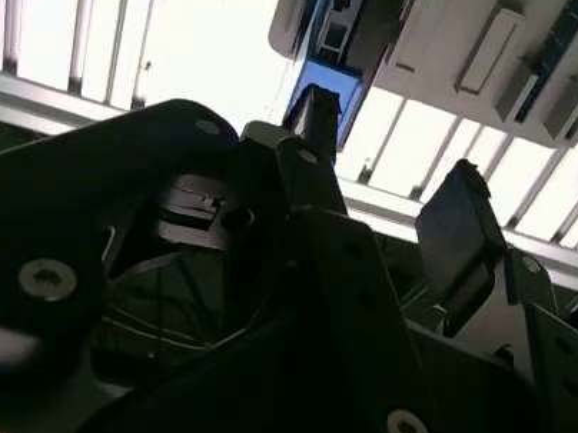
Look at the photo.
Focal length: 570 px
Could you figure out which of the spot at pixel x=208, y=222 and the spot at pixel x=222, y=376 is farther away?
spot at pixel x=208, y=222
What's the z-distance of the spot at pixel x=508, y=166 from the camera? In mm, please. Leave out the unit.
382
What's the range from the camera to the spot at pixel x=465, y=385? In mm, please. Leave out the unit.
85
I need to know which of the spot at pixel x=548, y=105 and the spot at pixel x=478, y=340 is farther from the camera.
spot at pixel x=548, y=105
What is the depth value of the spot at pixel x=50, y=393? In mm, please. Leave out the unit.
70
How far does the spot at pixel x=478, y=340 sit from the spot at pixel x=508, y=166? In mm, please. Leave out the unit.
301
